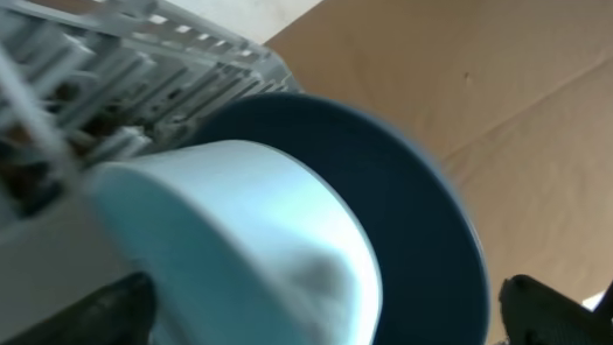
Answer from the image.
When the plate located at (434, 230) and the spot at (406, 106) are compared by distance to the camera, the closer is the plate located at (434, 230).
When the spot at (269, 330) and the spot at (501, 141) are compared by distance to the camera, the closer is the spot at (269, 330).
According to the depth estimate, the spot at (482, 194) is 76.0 cm from the camera.
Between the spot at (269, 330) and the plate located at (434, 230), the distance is 10.2 cm.
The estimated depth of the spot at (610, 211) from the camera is 70.1 cm.
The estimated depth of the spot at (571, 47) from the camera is 66.1 cm.
